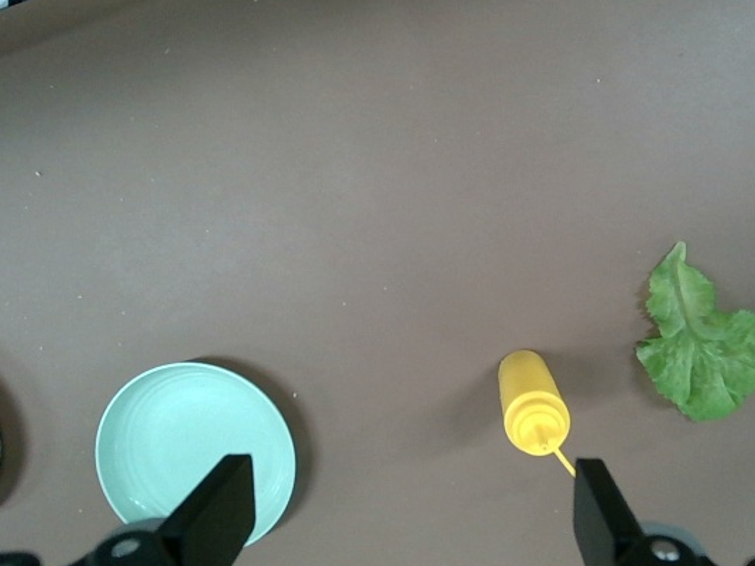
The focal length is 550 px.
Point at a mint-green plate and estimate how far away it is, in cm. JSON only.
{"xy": [179, 417], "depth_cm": 54.1}
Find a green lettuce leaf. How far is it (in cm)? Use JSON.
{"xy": [710, 357], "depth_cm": 51.4}
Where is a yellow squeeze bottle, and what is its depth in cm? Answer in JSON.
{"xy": [538, 418], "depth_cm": 38.3}
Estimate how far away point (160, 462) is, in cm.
54.7
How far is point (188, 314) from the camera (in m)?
0.538
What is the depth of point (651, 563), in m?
0.100
